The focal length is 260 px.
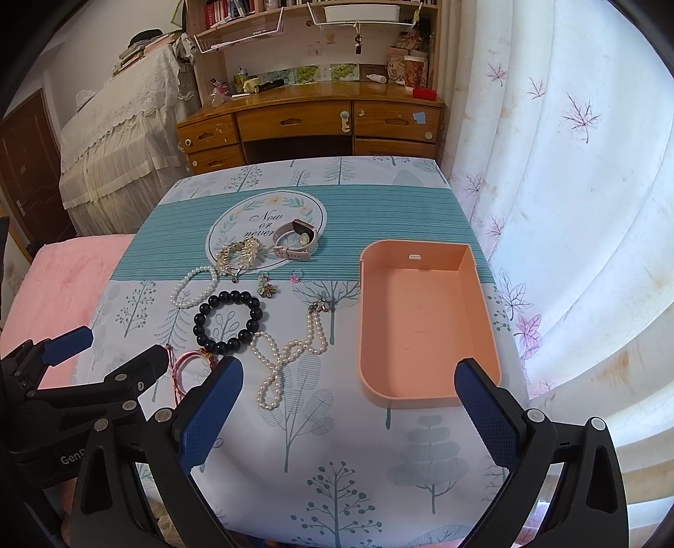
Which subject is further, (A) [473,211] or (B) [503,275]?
(A) [473,211]

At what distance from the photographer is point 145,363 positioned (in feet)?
0.34

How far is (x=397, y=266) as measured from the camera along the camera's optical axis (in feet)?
1.03

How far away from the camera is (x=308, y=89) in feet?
2.96

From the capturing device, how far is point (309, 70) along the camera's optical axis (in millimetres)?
1028

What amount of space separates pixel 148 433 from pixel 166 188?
55.16 inches

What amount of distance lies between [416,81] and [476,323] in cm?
108.2

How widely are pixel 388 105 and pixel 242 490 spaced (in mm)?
1065

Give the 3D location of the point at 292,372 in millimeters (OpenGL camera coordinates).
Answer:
(-55, -82, -246)

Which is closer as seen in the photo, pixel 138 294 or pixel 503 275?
pixel 138 294

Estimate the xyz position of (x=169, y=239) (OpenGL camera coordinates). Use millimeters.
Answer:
(-330, 93, -388)

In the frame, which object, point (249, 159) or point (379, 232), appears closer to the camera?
point (379, 232)

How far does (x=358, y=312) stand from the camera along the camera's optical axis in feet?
0.94

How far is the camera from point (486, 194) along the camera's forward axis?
1.654ft

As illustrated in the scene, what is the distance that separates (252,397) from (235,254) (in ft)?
0.69

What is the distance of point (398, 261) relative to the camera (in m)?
0.31

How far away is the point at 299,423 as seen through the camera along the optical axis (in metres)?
0.21

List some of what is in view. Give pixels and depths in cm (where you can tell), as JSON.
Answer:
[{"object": "tree-print cloth", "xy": [337, 463], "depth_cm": 19.1}, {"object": "white curtain", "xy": [568, 210]}, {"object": "empty peach tray", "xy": [426, 319], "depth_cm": 27.4}, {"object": "pearl necklace", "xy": [287, 359]}]
